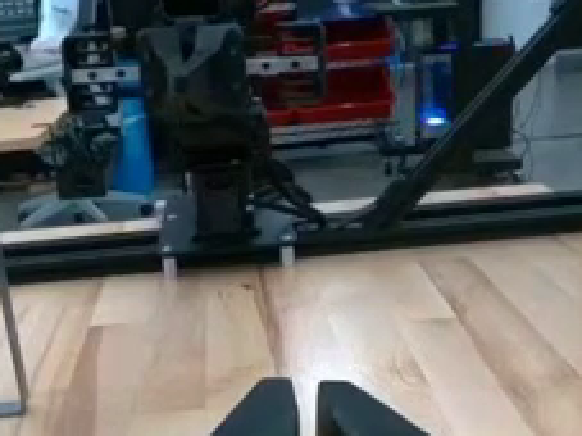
Prompt: Distance from the point at [93, 8] to the point at [337, 98] in metres?
Response: 1.43 meters

Prompt: Distance from the point at [70, 232] to the point at [426, 62] in metres?
Response: 3.82 meters

Prompt: Distance from the point at [383, 55] to the point at [444, 242] in metres?
Response: 4.04 meters

Prompt: Range to the point at [208, 427] in metres?
Response: 0.48 meters

Prompt: farther from camera: the point at [444, 242] than the point at [337, 98]?
Response: no

Prompt: Please determine whether the point at [383, 55] is closer to the camera than the point at [70, 232].
Response: no

Prompt: the depth at the point at [426, 62] in metres?
Response: 4.46 meters

Prompt: Check: the point at [93, 8] nearer than 8.4 meters to camera?
Response: yes

